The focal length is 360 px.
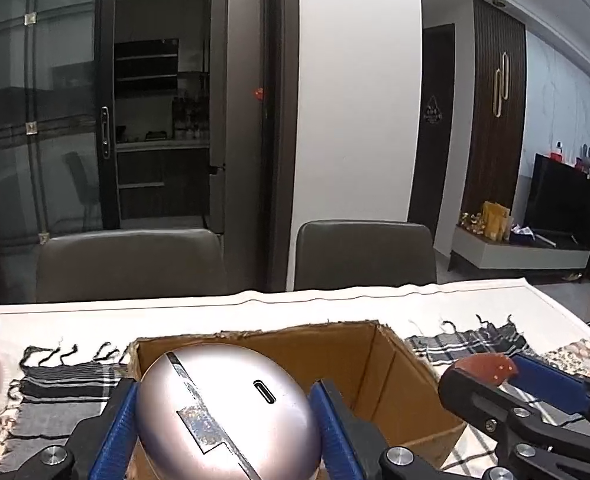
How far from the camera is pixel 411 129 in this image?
62.38 inches

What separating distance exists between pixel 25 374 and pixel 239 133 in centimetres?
139.8

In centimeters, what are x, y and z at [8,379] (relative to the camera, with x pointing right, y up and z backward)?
(-39.7, -18.6, -36.4)

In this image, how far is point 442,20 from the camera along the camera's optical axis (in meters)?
2.656

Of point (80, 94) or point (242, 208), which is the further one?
point (242, 208)

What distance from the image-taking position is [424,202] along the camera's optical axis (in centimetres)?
330.8

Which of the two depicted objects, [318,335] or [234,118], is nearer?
[318,335]

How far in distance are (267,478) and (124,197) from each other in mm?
3521

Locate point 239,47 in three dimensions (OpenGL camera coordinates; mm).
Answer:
(-207, 882, -1476)

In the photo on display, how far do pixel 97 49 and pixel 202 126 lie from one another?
7.481 feet

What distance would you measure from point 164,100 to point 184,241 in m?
3.176

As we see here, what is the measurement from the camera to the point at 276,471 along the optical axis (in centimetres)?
8.0

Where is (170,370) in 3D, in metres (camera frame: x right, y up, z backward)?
(-0.035, -0.037, -0.095)

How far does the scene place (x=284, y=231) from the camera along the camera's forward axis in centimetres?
158.3

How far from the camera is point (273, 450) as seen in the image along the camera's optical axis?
8.2 cm

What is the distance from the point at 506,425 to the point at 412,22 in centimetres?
176.1

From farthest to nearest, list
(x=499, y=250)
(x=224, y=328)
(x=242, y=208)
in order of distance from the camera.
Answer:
(x=499, y=250), (x=242, y=208), (x=224, y=328)

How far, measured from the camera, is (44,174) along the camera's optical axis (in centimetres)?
127.2

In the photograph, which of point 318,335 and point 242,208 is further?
point 242,208

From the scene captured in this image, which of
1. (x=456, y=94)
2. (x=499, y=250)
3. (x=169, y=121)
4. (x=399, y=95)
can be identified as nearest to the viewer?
(x=399, y=95)

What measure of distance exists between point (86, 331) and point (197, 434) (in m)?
0.534

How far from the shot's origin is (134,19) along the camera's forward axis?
108.31 inches

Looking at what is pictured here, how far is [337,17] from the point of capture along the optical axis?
1.320 m
